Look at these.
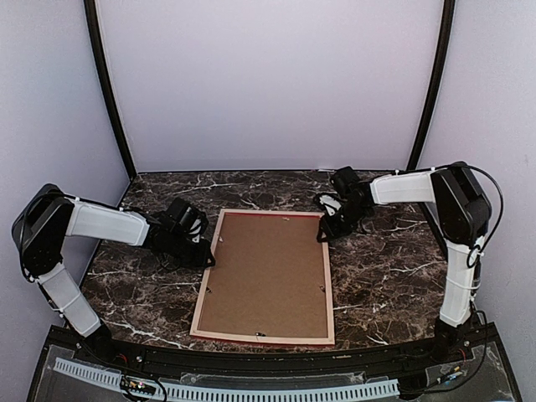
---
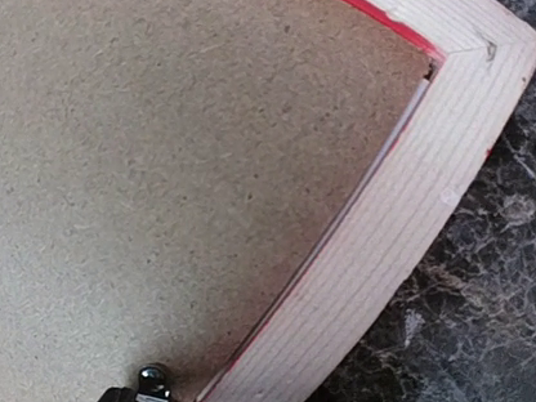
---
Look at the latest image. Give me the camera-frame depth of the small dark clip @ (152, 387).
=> 9.5 cm
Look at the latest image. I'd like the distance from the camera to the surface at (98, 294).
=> 9.6 cm
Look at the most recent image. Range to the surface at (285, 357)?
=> 8.6 cm
